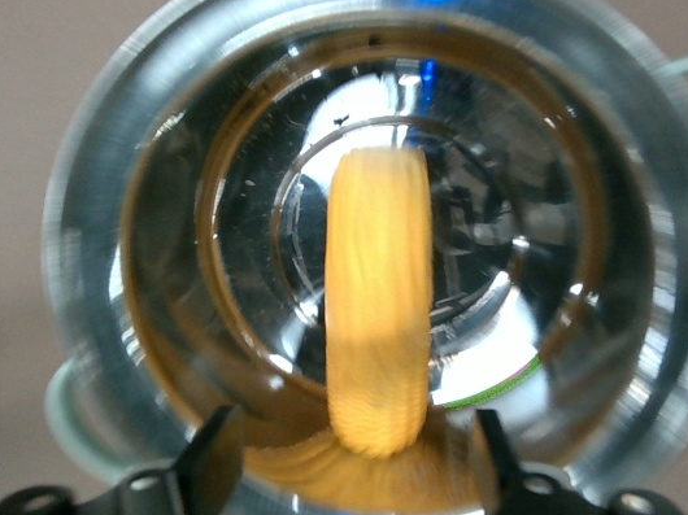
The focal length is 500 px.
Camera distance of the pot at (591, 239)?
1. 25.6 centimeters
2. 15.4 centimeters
1.
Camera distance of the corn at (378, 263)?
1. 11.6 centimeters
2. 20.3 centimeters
2.
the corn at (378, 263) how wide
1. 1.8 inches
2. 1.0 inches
1.
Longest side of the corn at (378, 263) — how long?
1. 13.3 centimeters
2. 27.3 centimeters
1.
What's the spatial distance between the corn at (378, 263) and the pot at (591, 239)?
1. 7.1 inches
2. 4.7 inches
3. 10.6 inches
2.
